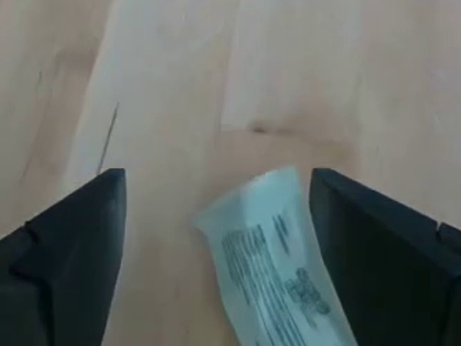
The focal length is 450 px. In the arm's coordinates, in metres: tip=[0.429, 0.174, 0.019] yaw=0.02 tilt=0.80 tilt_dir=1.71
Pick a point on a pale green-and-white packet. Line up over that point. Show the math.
Pale green-and-white packet: at (285, 312)
Spot straight below the gripper: (233, 212)
Offset right in the picture ~ 0.012 m
Offset up in the picture ~ -0.026 m
Picture right, in the arm's axes = (cos(yaw), sin(yaw)) = (cos(0.02), sin(0.02)) = (1.000, 0.020)
Picture up, in the arm's axes = (-sin(yaw), cos(yaw)) = (-0.020, 1.000)
Move = offset right * picture right + offset up * picture up = 0.012 * (1.000, 0.020) + (-0.026) * (-0.020, 1.000) = (0.013, -0.026) m
Target = tip + move = (0.429, 0.174) + (0.013, -0.026) = (0.442, 0.148) m
Distance to move = sqrt(0.013**2 + (-0.026)**2) = 0.029 m
Already lined up (within 0.02 m)? 0.029 >= 0.02, so no
